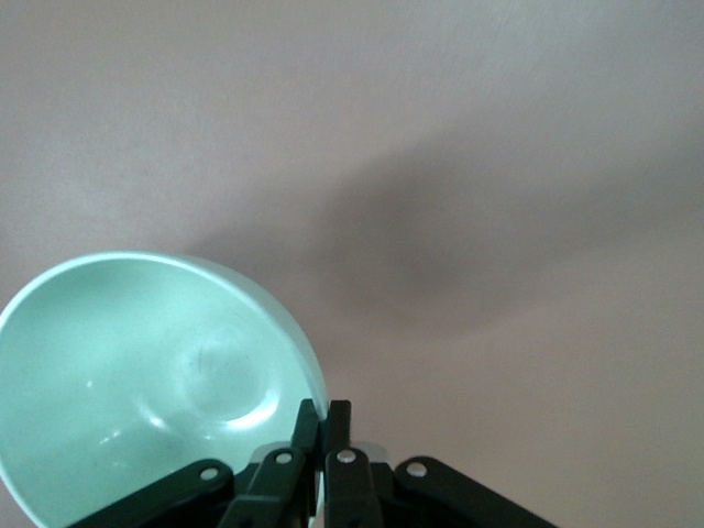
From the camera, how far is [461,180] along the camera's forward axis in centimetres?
27.6

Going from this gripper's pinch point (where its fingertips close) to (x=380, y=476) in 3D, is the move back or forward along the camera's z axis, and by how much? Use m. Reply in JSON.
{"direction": "back", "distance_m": 0.049}

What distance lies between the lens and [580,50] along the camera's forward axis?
0.241 m

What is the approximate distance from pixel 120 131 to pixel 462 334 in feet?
0.925

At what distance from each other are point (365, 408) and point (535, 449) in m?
0.142

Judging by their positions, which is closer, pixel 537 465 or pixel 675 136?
pixel 675 136

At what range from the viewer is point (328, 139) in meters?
0.276

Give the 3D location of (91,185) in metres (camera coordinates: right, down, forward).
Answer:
(-0.192, -0.059, 0.308)

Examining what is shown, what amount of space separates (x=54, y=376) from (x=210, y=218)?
15.8 cm

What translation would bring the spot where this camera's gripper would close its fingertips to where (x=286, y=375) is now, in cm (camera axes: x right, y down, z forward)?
(-2.1, -0.8, 3.7)

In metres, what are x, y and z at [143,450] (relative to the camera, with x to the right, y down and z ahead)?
(-0.098, 0.086, 0.196)

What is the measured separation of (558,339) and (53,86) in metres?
0.393

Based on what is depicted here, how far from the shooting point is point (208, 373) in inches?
8.23

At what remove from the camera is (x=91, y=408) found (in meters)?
0.184

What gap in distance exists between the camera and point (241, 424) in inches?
8.29

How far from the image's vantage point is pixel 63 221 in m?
0.321

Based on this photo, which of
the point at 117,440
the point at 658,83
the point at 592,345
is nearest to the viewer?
the point at 117,440

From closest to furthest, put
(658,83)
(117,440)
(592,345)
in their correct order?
1. (117,440)
2. (658,83)
3. (592,345)

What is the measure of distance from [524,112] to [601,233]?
95 mm

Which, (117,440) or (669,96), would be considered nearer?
(117,440)

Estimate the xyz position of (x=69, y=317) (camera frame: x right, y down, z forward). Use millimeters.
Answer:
(-112, 20, 166)

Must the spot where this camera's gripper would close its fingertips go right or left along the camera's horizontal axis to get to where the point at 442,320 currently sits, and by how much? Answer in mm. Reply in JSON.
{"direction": "right", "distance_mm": 75}

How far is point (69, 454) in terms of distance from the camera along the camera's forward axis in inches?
6.91

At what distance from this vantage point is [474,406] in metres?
0.337

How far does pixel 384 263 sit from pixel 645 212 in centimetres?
17.1

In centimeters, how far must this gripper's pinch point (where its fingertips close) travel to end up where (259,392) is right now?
5.8

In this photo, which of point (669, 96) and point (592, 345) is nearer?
point (669, 96)
